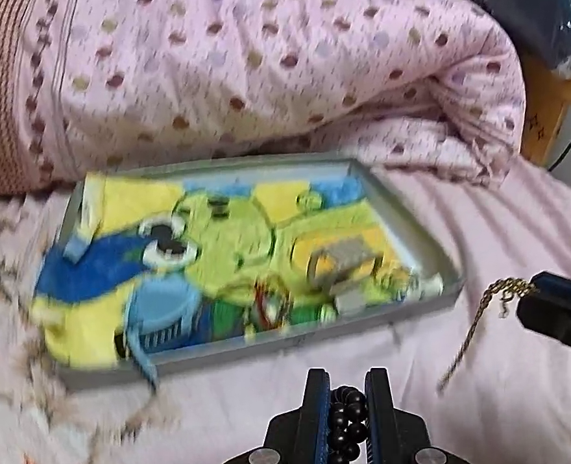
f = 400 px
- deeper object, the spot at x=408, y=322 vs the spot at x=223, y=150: The spot at x=223, y=150
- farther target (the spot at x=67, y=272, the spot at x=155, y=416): The spot at x=67, y=272
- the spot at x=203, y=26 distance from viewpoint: 0.395 metres
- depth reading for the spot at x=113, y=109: 0.373 metres
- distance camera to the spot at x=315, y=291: 0.347 metres
